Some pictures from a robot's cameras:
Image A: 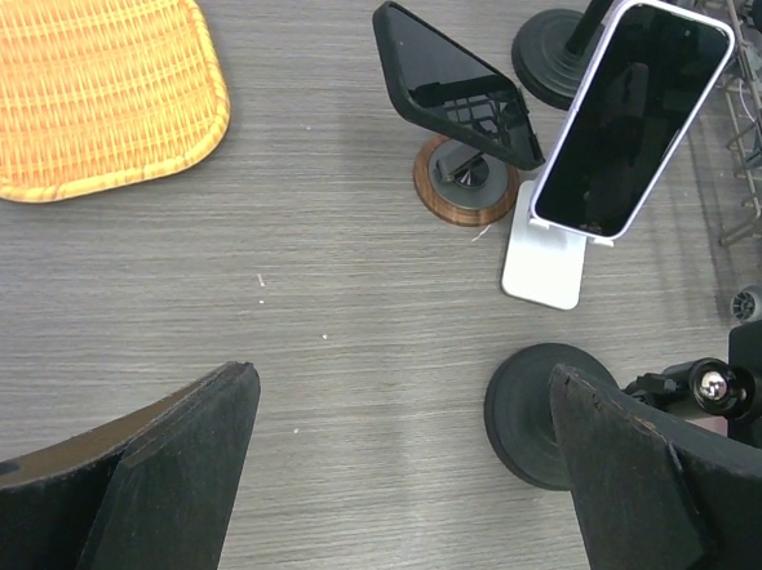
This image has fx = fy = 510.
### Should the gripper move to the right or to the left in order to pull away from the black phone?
Left

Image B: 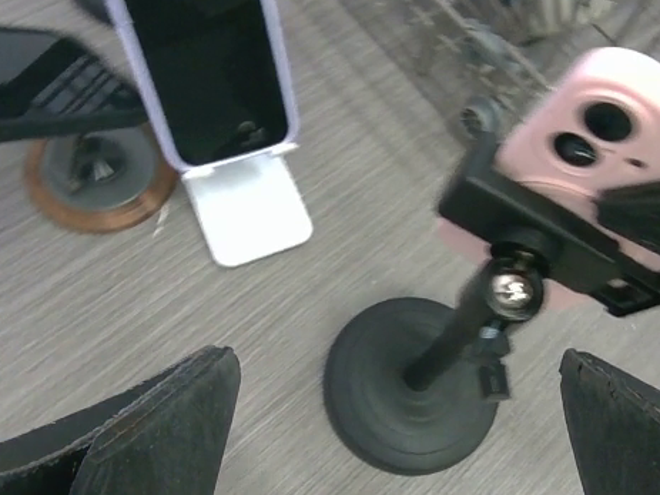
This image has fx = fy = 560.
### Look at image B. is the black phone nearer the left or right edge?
Left

